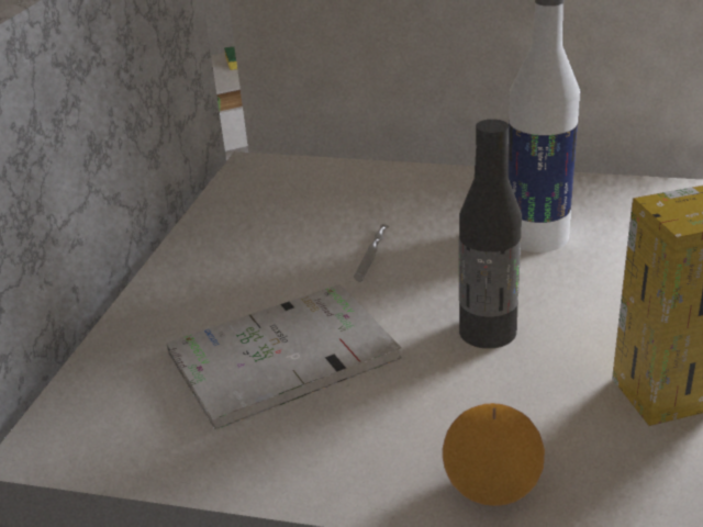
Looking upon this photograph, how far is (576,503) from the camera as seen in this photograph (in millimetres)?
759

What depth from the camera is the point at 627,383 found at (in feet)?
2.801

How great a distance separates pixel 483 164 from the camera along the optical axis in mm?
847

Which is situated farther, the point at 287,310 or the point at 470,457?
the point at 287,310

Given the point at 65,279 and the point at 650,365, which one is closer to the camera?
the point at 650,365

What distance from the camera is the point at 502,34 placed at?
1.258 m

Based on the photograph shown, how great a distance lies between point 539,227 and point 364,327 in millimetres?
255

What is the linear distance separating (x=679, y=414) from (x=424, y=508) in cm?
25.3

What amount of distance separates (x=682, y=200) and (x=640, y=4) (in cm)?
51.6

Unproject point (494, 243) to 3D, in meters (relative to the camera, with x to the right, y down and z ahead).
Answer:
(0.134, -0.019, 0.871)

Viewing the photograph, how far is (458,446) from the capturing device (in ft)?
2.410

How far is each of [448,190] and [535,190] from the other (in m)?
0.201

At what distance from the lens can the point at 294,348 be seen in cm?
93.6

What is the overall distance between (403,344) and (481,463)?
249 mm

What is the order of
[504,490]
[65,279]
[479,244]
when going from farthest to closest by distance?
[65,279]
[479,244]
[504,490]

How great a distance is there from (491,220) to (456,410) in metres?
0.179

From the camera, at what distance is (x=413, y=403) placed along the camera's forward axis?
0.876 meters

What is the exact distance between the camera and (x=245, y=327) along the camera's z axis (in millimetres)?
972

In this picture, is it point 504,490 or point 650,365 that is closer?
point 504,490

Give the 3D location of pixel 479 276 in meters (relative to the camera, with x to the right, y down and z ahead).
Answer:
(0.123, 0.012, 0.895)

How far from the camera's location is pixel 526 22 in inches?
48.87

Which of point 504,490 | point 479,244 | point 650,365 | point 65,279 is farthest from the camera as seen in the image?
point 65,279

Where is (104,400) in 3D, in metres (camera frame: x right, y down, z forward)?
(-0.237, 0.132, 0.909)
